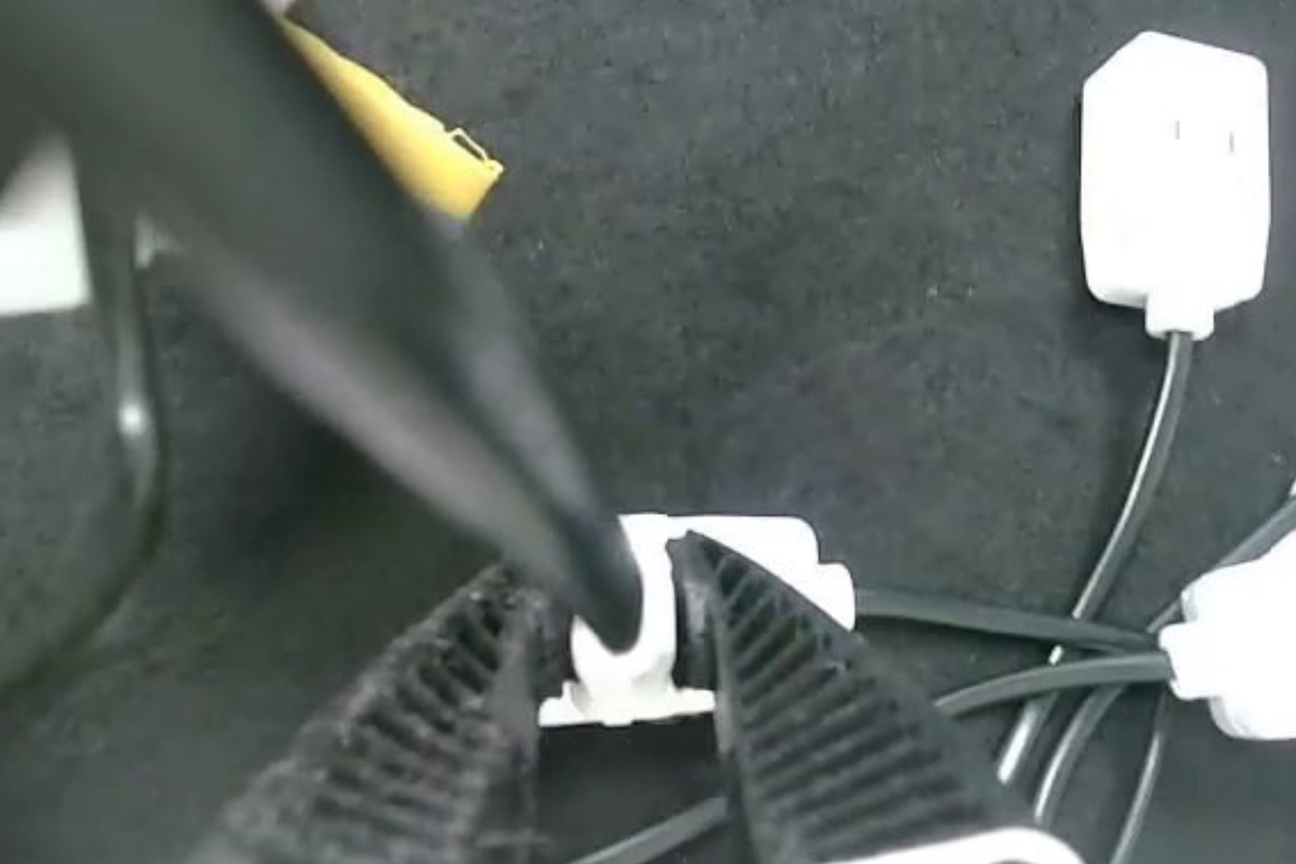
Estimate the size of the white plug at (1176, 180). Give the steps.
Real span ≈ 5.4 cm
Edge pixels: (1176, 37), (1176, 330)
Span in the image = 330 - 37 = 293 px
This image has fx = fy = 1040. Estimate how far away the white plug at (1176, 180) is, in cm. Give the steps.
Distance from the camera = focal length * real span / span in the image = 1040 * 5.4 / 293 = 19.2 cm
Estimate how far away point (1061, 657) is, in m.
0.19
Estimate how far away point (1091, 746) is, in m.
0.19
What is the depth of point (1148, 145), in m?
0.19
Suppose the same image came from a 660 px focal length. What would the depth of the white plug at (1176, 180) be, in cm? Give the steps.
Distance from the camera = focal length * real span / span in the image = 660 * 5.4 / 293 = 12.2 cm
